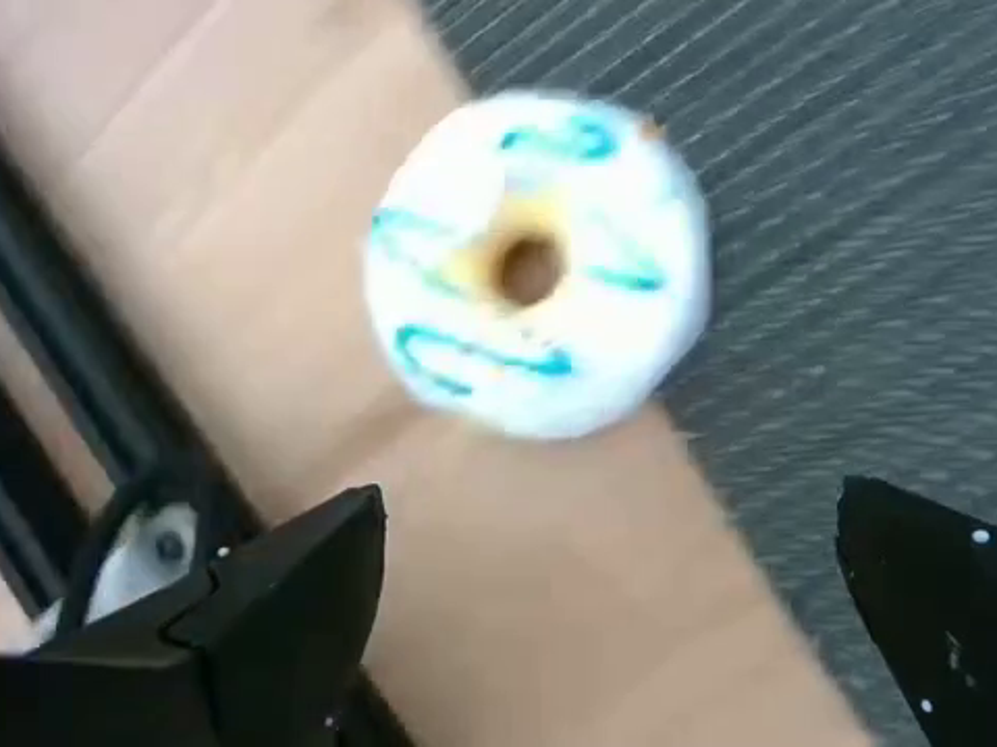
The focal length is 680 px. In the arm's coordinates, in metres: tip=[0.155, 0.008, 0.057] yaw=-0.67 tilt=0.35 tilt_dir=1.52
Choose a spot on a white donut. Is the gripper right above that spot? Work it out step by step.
White donut: pixel (545, 175)
Where the gripper would land: (639, 434)
Gap right in the picture ≈ -0.020 m
Gap up in the picture ≈ 0.064 m
Picture right, in the arm's axes = (cos(yaw), sin(yaw)) = (cos(-0.67), sin(-0.67)) = (0.784, -0.621)
Picture up, in the arm's axes = (-sin(yaw), cos(yaw)) = (0.621, 0.784)
Move = gap right · picture right + gap up · picture up = -0.020 · (0.784, -0.621) + 0.064 · (0.621, 0.784) = (0.024, 0.063) m
Goal = tip + move = (0.155, 0.008) + (0.024, 0.063) = (0.179, 0.071) m
Length of the move = √(0.024² + 0.063²) = 0.067 m
Lined up (within 0.02 m)? 0.067 ≥ 0.02, so no
